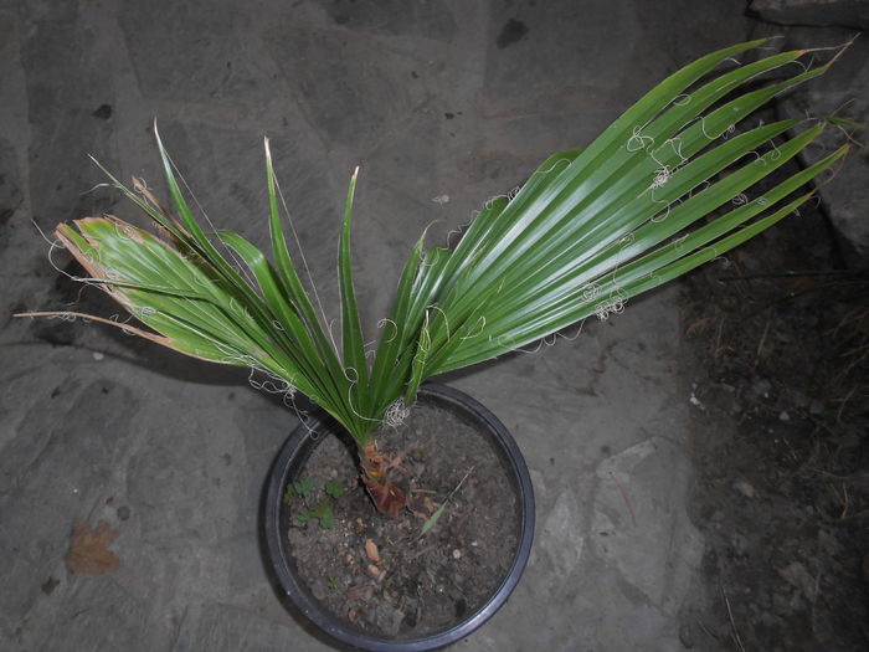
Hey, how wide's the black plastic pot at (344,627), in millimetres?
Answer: 260
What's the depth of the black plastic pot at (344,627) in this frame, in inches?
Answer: 33.2
